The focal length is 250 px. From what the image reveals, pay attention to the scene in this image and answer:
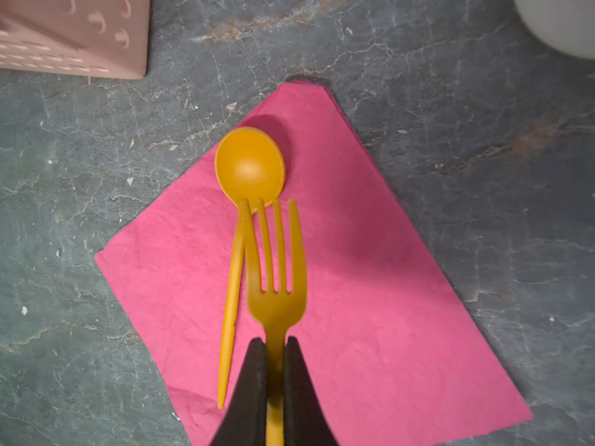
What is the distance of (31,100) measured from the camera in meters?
0.172

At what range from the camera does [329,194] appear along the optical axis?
5.58 inches

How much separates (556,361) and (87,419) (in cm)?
33.5

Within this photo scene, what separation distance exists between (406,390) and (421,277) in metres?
0.063

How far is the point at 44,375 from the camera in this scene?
8.34 inches

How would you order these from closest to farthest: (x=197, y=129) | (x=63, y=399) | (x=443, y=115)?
1. (x=443, y=115)
2. (x=197, y=129)
3. (x=63, y=399)

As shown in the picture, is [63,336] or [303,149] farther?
[63,336]

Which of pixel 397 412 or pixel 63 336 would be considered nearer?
pixel 397 412

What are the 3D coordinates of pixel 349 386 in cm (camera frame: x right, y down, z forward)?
(3.0, 9.2, 15.8)

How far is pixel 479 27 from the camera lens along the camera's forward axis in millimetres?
122

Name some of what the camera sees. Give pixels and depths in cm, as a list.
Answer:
- fork (275, 309): 9.1 cm
- spoon (249, 165): 13.3 cm

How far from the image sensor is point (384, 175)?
0.138 meters

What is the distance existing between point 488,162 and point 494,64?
1.66 inches

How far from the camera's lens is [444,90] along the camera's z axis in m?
0.128

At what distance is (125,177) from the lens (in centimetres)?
16.7

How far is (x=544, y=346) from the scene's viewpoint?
139 mm

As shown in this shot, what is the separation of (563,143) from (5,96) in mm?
364

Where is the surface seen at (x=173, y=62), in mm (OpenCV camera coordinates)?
(-79, -95, 148)
